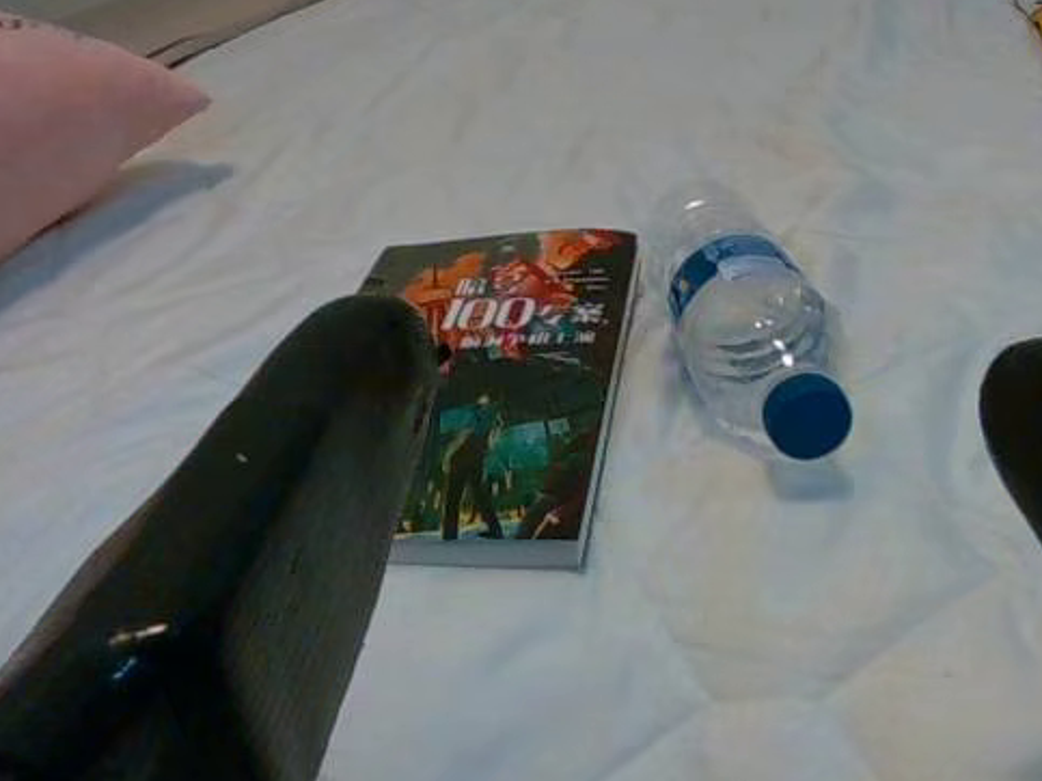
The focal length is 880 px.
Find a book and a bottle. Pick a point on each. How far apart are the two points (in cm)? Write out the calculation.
Book: at (525, 309), depth: about 41.7 cm
Bottle: at (749, 320), depth: about 35.6 cm
Gap in the image plane: about 9.8 cm
Depth gap = 41.7 - 35.6 = 6.1 cm
Total distance = sqrt(gap in the image plane^2 + depth gap^2) = sqrt(9.8^2 + 6.1^2) = 11.5 cm
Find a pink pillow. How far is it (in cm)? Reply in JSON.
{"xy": [59, 104], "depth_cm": 47.4}
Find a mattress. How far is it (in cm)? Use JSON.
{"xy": [846, 637], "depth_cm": 27.9}
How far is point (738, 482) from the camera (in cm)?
33.1
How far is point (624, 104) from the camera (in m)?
0.682
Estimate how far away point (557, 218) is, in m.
0.524
